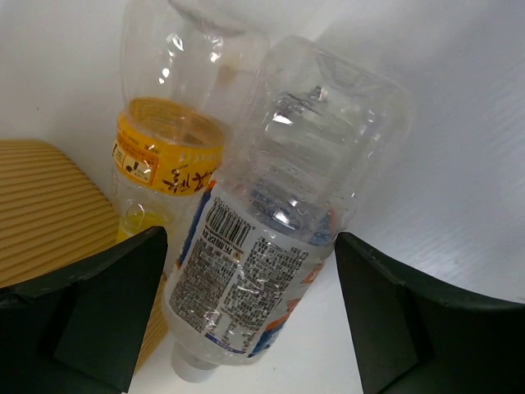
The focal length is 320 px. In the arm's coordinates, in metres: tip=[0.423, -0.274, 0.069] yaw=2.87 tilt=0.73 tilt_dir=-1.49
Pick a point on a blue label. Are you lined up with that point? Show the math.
Blue label: pixel (271, 238)
Going straight down, the gripper lands at: (249, 236)
Gap right in the picture: about 0.014 m
Gap up in the picture: about 0.004 m
Picture right, in the arm's axes = (cos(yaw), sin(yaw)) = (cos(2.87), sin(2.87)) = (-0.963, 0.268)
Picture up, in the arm's axes = (-sin(yaw), cos(yaw)) = (-0.268, -0.963)
Move = gap right * picture right + gap up * picture up = 0.014 * (-0.963, 0.268) + 0.004 * (-0.268, -0.963) = (-0.015, 0.000) m
Target = tip + move = (0.423, -0.274) + (-0.015, 0.000) = (0.408, -0.274) m
Distance to move = sqrt((-0.015)^2 + 0.000^2) = 0.015 m
Lined up (within 0.02 m)? 0.015 < 0.02, so yes
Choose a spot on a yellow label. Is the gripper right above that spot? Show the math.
Yellow label: pixel (165, 157)
Going straight down, the gripper lands at: (249, 236)
Gap right in the picture: about -0.041 m
Gap up in the picture: about 0.035 m
Picture right, in the arm's axes = (cos(yaw), sin(yaw)) = (cos(2.87), sin(2.87)) = (-0.963, 0.268)
Picture up, in the arm's axes = (-sin(yaw), cos(yaw)) = (-0.268, -0.963)
Move = gap right * picture right + gap up * picture up = -0.041 * (-0.963, 0.268) + 0.035 * (-0.268, -0.963) = (0.030, -0.045) m
Target = tip + move = (0.423, -0.274) + (0.030, -0.045) = (0.453, -0.319) m
Distance to move = sqrt(0.030^2 + (-0.045)^2) = 0.054 m
Lined up (within 0.02 m)? 0.054 >= 0.02, so no
